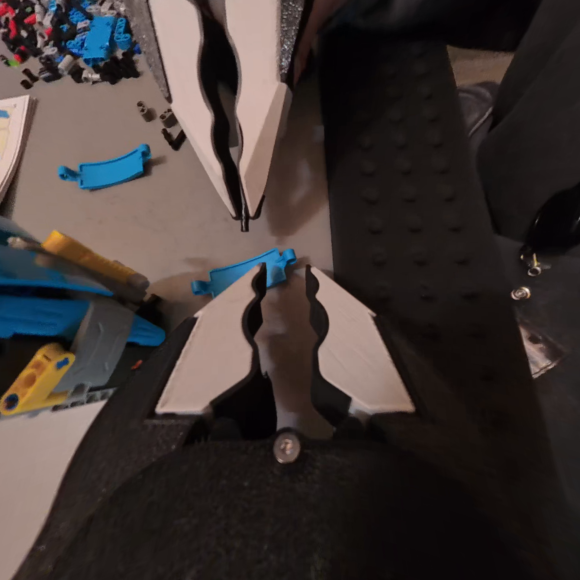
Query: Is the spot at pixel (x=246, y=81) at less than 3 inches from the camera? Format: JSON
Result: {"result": false}
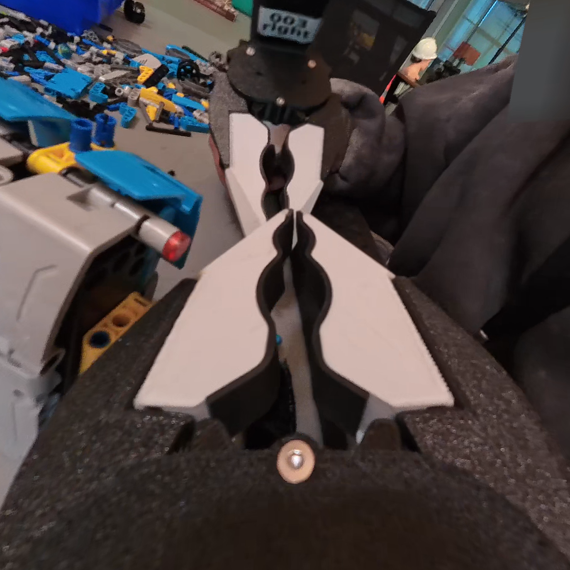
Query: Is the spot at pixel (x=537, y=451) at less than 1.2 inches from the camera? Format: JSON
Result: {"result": false}
